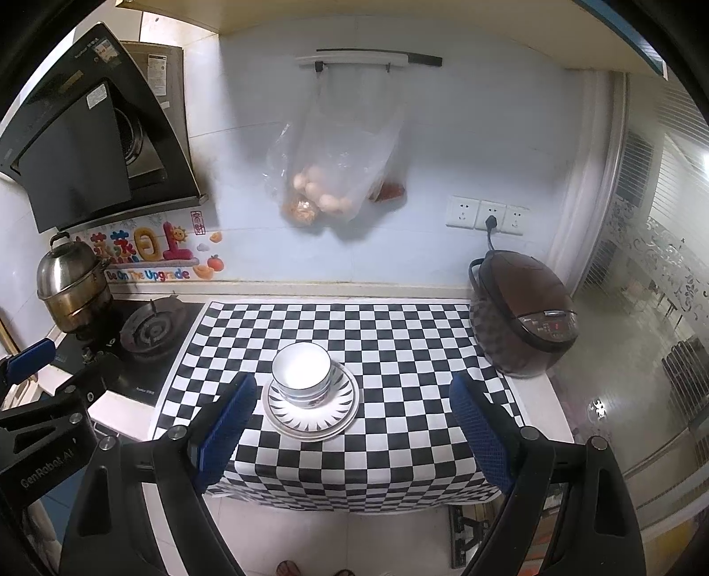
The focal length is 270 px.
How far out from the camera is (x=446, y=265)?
725mm

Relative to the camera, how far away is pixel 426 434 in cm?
44.2

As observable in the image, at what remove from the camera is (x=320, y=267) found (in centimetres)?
73.6

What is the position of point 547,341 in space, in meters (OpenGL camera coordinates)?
(0.361, -0.094, -0.407)

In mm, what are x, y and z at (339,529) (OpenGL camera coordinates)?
(-55, -910, -730)

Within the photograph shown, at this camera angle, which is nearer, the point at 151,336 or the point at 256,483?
the point at 256,483

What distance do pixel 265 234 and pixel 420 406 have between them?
556 mm

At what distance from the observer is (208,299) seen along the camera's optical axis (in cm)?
74.1

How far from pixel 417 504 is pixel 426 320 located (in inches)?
18.84

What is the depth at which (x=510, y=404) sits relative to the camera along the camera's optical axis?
47.8cm

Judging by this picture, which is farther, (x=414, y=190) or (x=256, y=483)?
(x=414, y=190)

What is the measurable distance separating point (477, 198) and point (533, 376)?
453 millimetres

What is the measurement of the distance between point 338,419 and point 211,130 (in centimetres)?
68.5

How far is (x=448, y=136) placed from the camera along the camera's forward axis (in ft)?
1.698

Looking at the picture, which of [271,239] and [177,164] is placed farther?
[271,239]

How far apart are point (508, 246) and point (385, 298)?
389mm

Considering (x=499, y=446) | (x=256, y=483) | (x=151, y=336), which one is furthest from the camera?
(x=151, y=336)

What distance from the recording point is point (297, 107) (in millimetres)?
482

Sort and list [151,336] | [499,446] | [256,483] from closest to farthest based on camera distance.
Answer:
[499,446]
[256,483]
[151,336]

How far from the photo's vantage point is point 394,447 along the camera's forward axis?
423 millimetres

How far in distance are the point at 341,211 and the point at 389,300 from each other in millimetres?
308

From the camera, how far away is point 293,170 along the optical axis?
0.529m

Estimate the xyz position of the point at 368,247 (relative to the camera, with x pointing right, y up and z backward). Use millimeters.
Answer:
(35, 105, -698)
